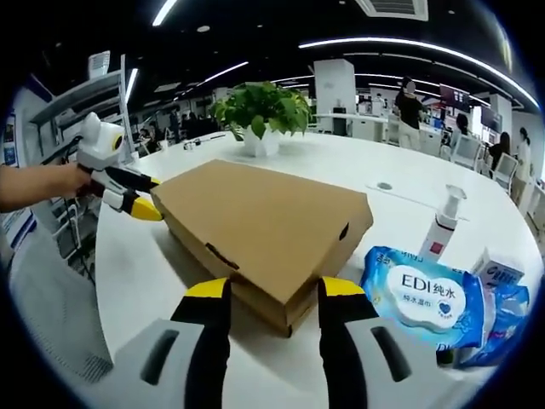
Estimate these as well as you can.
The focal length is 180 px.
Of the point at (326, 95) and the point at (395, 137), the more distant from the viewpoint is the point at (326, 95).
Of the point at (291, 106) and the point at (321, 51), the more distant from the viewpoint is the point at (321, 51).
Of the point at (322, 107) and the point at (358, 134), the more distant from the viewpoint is the point at (322, 107).
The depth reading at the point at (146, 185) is 0.26 metres.
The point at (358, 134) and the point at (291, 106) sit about 2.67 metres from each other.
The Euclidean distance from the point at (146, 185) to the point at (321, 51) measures 5.38 metres.
